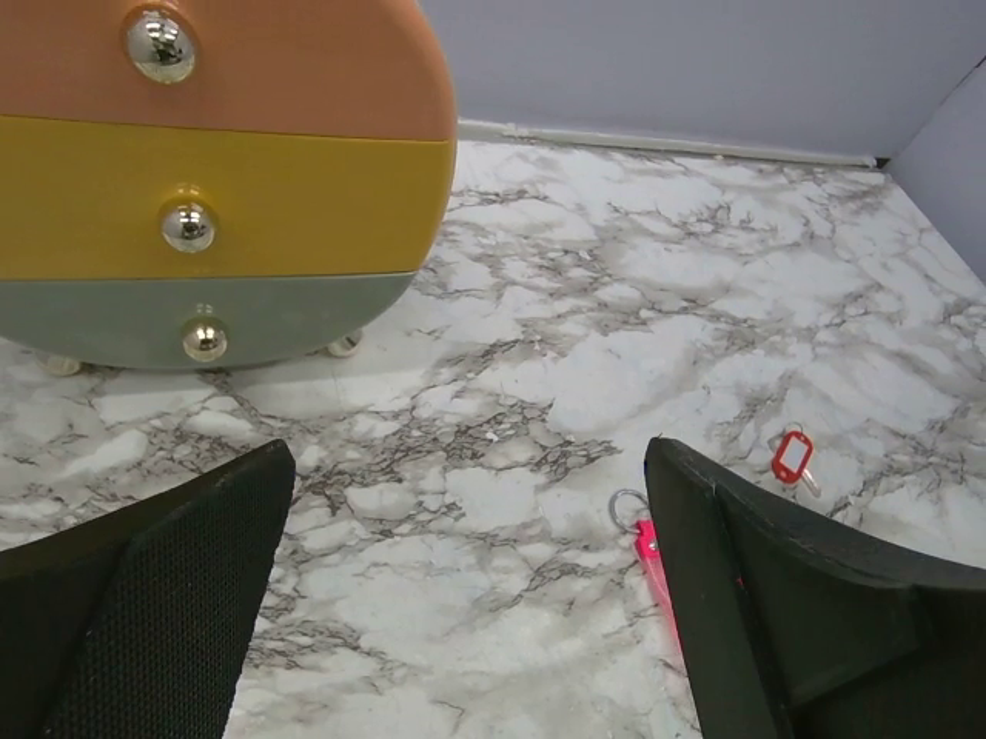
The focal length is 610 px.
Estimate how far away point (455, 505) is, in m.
0.358
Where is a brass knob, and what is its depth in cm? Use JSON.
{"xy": [159, 45], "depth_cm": 18.8}
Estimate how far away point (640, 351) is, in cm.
47.2
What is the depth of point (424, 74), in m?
0.233
